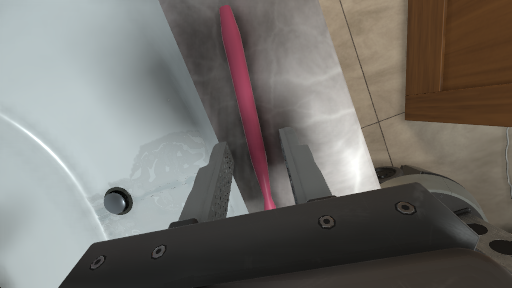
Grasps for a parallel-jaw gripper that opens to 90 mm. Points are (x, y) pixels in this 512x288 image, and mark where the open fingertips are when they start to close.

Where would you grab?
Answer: [[227, 104], [265, 95]]

